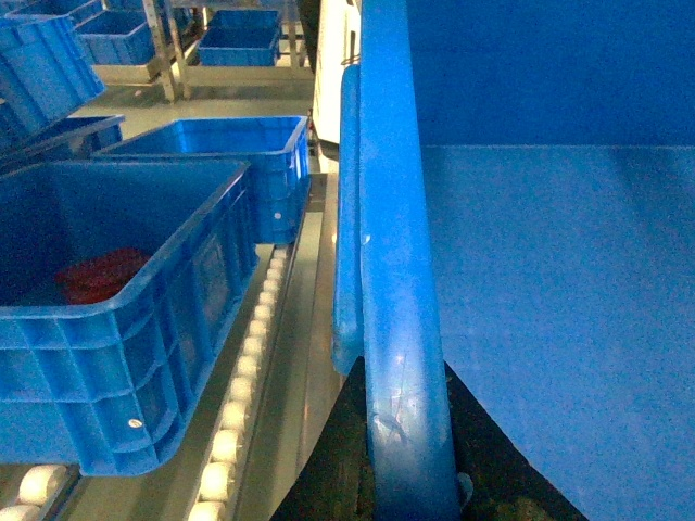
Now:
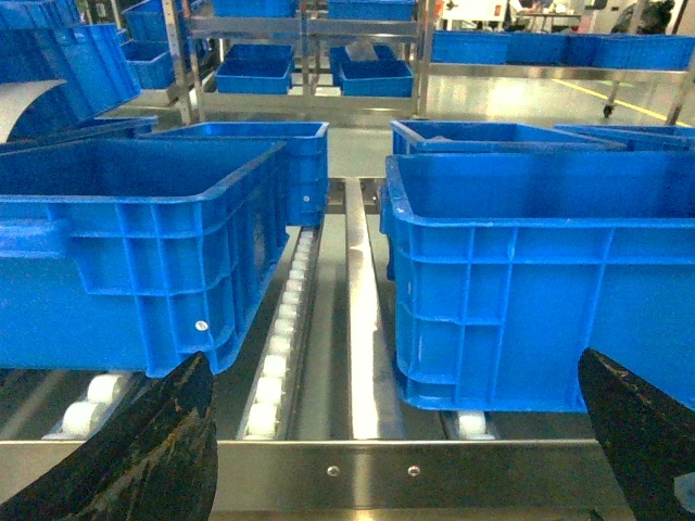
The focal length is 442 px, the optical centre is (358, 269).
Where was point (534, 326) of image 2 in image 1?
hidden
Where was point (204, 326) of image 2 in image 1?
[138, 423]
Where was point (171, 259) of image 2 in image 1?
[89, 366]
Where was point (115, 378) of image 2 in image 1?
[50, 471]
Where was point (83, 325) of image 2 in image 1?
[5, 426]
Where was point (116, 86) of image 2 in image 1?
[75, 87]
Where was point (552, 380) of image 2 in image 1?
hidden
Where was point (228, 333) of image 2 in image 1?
[171, 417]
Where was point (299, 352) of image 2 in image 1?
[254, 421]
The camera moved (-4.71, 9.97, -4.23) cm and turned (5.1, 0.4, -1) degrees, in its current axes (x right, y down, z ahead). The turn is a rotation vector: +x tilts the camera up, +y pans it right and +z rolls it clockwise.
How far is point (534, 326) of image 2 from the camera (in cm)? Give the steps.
Match in image 1: hidden, so can't triangulate
Estimated depth ≈ 32.1 cm
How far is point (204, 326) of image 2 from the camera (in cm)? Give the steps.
Match in image 1: (138, 423)
Lens distortion: small
With the camera's turn undone = (138, 423) rotated by (-5.1, -0.4, 1) degrees = (123, 465)
Shift in y = 465 - 326 = 139 px
Pixels from centre = 465 - 269 = 196 px
Depth = (focal length * move down - pixels from centre * move ahead) / shift = (442 * 9.97 - 196 * (-4.23)) / 139 = (4406.74 - (-829.08)) / 139 = 5235.82 / 139 = 37.7 cm
